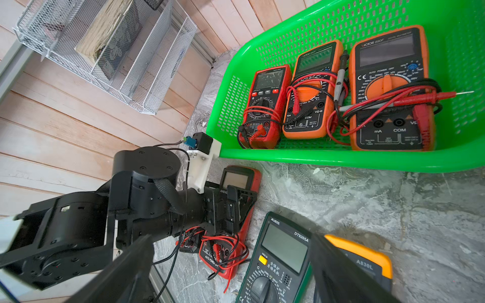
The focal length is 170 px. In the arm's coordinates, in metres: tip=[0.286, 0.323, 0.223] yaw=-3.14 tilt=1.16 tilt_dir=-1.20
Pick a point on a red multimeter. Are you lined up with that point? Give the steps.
Red multimeter: pixel (266, 100)
Going straight down, the gripper lands at: (332, 258)
Offset right in the image ≈ -0.034 m
Offset up in the image ≈ 0.253 m
Image right, in the arm's axes = (cos(yaw), sin(yaw)) = (cos(-3.14), sin(-3.14)) = (-1.000, -0.002)
Image up, in the arm's axes = (-sin(yaw), cos(yaw)) = (0.002, -1.000)
Move = offset right × image right + offset up × image up = -0.034 × (-1.000, -0.002) + 0.253 × (0.002, -1.000) = (0.035, -0.253) m
Target = tip + move = (0.286, 0.323) + (0.035, -0.253) = (0.321, 0.070) m
Distance to move = √(0.035² + (-0.253)²) = 0.255 m
Lined up (within 0.02 m)? 0.255 ≥ 0.02, so no
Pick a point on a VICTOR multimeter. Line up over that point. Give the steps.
VICTOR multimeter: pixel (278, 274)
Going straight down, the gripper lands at: (332, 258)
Offset right in the image ≈ -0.067 m
Offset up in the image ≈ -0.019 m
Image right, in the arm's axes = (cos(yaw), sin(yaw)) = (cos(-3.14), sin(-3.14)) = (-1.000, -0.002)
Image up, in the arm's axes = (-sin(yaw), cos(yaw)) = (0.002, -1.000)
Move = offset right × image right + offset up × image up = -0.067 × (-1.000, -0.002) + (-0.019) × (0.002, -1.000) = (0.067, 0.019) m
Target = tip + move = (0.286, 0.323) + (0.067, 0.019) = (0.353, 0.342) m
Distance to move = √(0.067² + 0.019²) = 0.070 m
Lined up before moving (within 0.02 m)? 0.070 ≥ 0.02, so no
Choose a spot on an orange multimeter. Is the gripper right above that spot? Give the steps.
Orange multimeter: pixel (309, 110)
Going straight down, the gripper lands at: (332, 258)
Offset right in the image ≈ 0.033 m (as if seen from straight overhead; perspective puts the point's pixel left of the landing spot)
Offset up in the image ≈ 0.192 m
Image right, in the arm's axes = (cos(yaw), sin(yaw)) = (cos(-3.14), sin(-3.14)) = (-1.000, -0.002)
Image up, in the arm's axes = (-sin(yaw), cos(yaw)) = (0.002, -1.000)
Move = offset right × image right + offset up × image up = 0.033 × (-1.000, -0.002) + 0.192 × (0.002, -1.000) = (-0.033, -0.192) m
Target = tip + move = (0.286, 0.323) + (-0.033, -0.192) = (0.253, 0.131) m
Distance to move = √((-0.033)² + (-0.192)²) = 0.195 m
Lined up (within 0.02 m)? 0.195 ≥ 0.02, so no
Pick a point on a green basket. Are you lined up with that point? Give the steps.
Green basket: pixel (346, 20)
Going straight down, the gripper lands at: (332, 258)
Offset right in the image ≈ 0.129 m
Offset up in the image ≈ 0.318 m
Image right, in the arm's axes = (cos(yaw), sin(yaw)) = (cos(-3.14), sin(-3.14)) = (-1.000, -0.002)
Image up, in the arm's axes = (-sin(yaw), cos(yaw)) = (0.002, -1.000)
Move = offset right × image right + offset up × image up = 0.129 × (-1.000, -0.002) + 0.318 × (0.002, -1.000) = (-0.128, -0.318) m
Target = tip + move = (0.286, 0.323) + (-0.128, -0.318) = (0.158, 0.005) m
Distance to move = √((-0.128)² + (-0.318)²) = 0.343 m
Lined up (within 0.02 m)? 0.343 ≥ 0.02, so no
